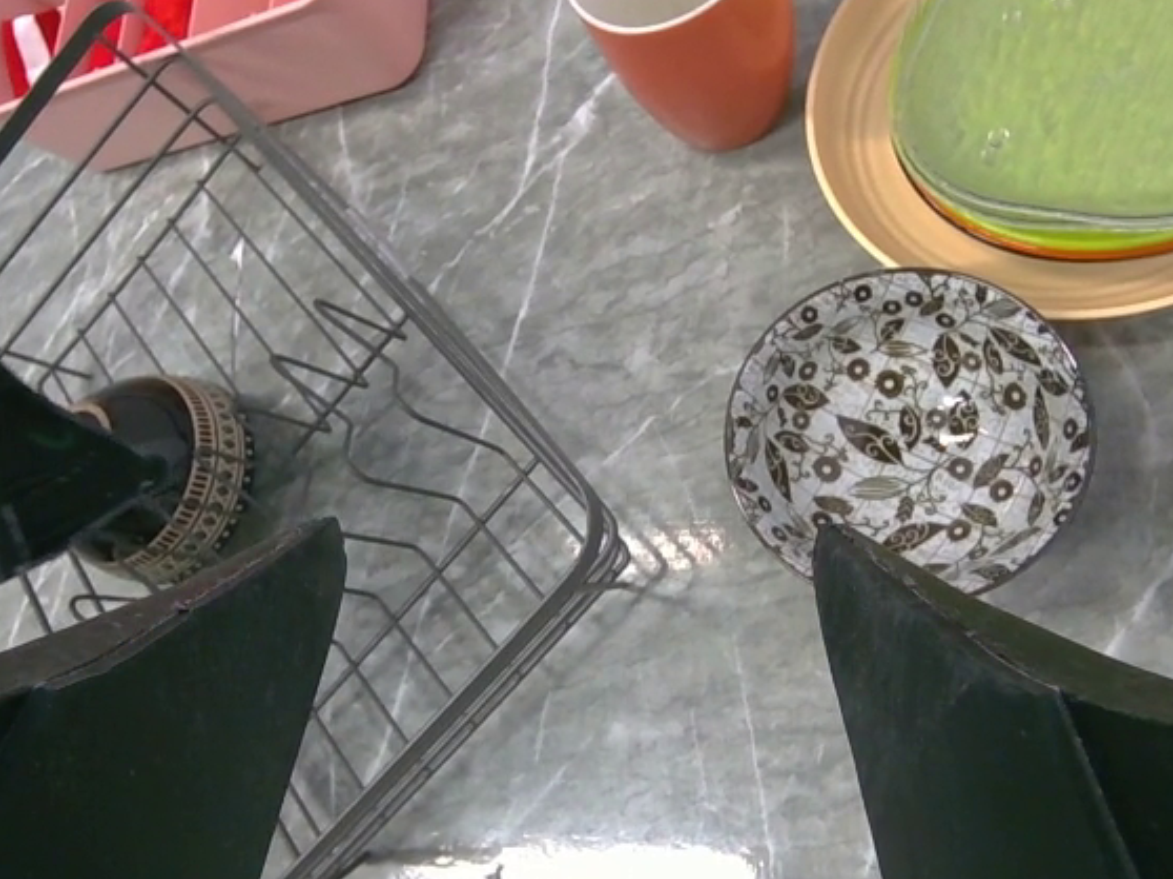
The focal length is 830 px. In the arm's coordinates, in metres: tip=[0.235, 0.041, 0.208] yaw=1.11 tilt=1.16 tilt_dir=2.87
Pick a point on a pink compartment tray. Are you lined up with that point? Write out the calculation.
Pink compartment tray: at (307, 24)
Going straight down, the gripper lands at: (799, 599)
Offset right in the image ~ -0.219 m
Offset up in the image ~ 0.290 m
Image right, in the arm's axes = (cos(yaw), sin(yaw)) = (cos(1.11), sin(1.11)) = (0.445, 0.896)
Image up, in the arm's axes = (-sin(yaw), cos(yaw)) = (-0.896, 0.445)
Move = offset right * image right + offset up * image up = -0.219 * (0.445, 0.896) + 0.290 * (-0.896, 0.445) = (-0.357, -0.067) m
Target = tip + move = (0.235, 0.041) + (-0.357, -0.067) = (-0.122, -0.026) m
Distance to move = sqrt((-0.357)**2 + (-0.067)**2) = 0.363 m
Lined up (within 0.02 m)? 0.363 >= 0.02, so no
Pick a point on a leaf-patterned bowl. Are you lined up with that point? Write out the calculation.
Leaf-patterned bowl: at (911, 406)
Going straight down, the gripper lands at: (799, 599)
Offset right in the image ~ 0.049 m
Offset up in the image ~ 0.072 m
Image right, in the arm's axes = (cos(yaw), sin(yaw)) = (cos(1.11), sin(1.11)) = (0.445, 0.896)
Image up, in the arm's axes = (-sin(yaw), cos(yaw)) = (-0.896, 0.445)
Move = offset right * image right + offset up * image up = 0.049 * (0.445, 0.896) + 0.072 * (-0.896, 0.445) = (-0.043, 0.076) m
Target = tip + move = (0.235, 0.041) + (-0.043, 0.076) = (0.192, 0.117) m
Distance to move = sqrt((-0.043)**2 + 0.076**2) = 0.087 m
Lined up (within 0.02 m)? 0.087 >= 0.02, so no
